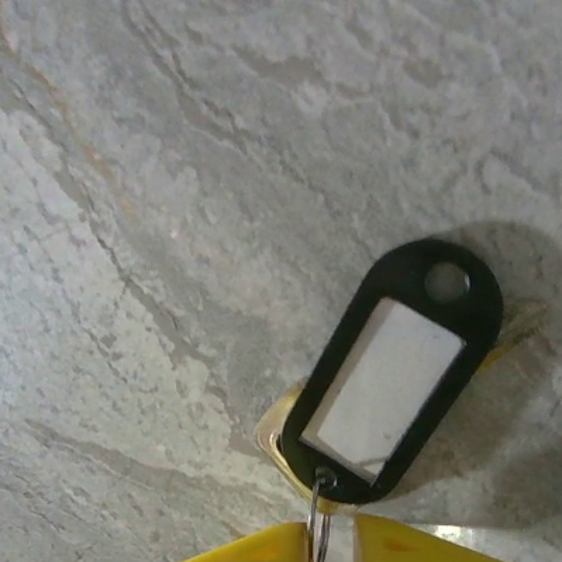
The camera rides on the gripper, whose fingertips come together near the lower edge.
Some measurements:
TCP lateral offset to the black key tag ... 0.3 in right
in-hand camera vertical offset from the gripper's centerline to the black key tag ... 1.2 in up
the black key tag forward offset from the gripper tips along the gripper's axis ... 0.3 in
